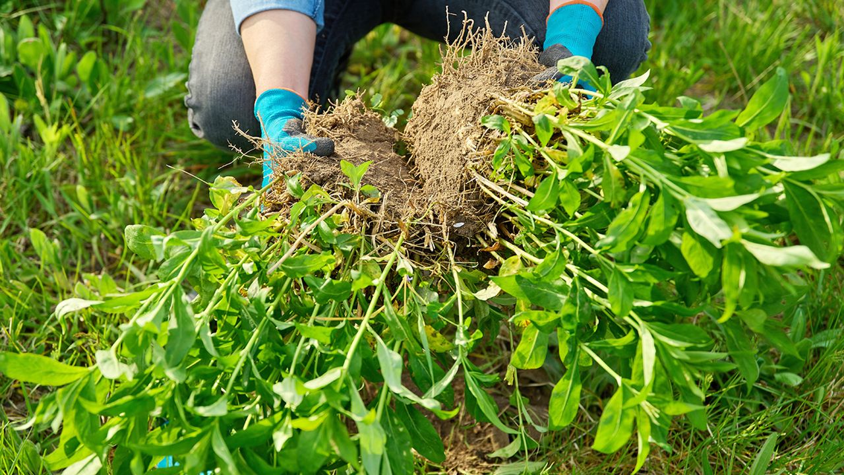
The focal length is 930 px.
Prompt: Actual length of the green leaf at 784,255, please. Use a full sentence.
Response: From one end to the other, the green leaf at 784,255 is roughly 8.4 cm.

Prompt: For the log: distance between the green leaf at 784,255 and the blue gardening glove at 285,128? Use a full sentence.
Response: Going straight from the green leaf at 784,255 to the blue gardening glove at 285,128 covers 72.2 cm.

